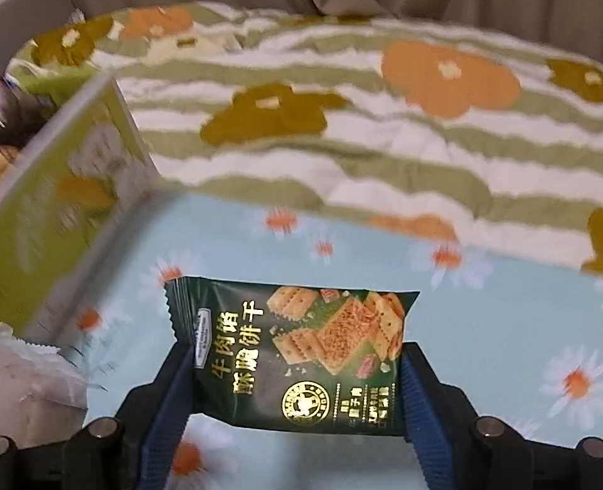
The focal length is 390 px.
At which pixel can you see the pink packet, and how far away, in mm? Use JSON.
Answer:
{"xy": [22, 391], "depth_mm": 92}

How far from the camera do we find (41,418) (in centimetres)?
8.9

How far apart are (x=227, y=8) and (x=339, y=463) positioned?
1.291 meters

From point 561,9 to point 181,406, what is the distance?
1319 mm

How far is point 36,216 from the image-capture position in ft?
0.670

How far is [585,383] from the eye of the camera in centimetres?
17.2

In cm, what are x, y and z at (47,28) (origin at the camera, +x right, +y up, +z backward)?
(-97.1, 84.3, -107.1)

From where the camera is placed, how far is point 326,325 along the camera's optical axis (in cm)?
10.4

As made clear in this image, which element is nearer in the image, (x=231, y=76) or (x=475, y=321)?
(x=475, y=321)

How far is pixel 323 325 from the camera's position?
10.4 centimetres

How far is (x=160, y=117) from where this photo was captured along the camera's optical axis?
2.491ft

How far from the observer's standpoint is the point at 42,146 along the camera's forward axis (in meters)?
0.196

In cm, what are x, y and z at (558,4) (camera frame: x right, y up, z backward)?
(77.5, 72.6, -79.4)

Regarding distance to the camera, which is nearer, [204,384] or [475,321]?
[204,384]

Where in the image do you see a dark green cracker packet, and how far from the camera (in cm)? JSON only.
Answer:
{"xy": [298, 347], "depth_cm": 10.3}

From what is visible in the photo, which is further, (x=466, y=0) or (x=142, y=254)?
(x=466, y=0)

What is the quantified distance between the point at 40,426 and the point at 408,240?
24.7 cm

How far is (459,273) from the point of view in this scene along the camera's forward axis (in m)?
0.241

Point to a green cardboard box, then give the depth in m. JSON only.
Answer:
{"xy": [35, 234], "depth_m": 0.207}

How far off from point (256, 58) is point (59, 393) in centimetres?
86.7
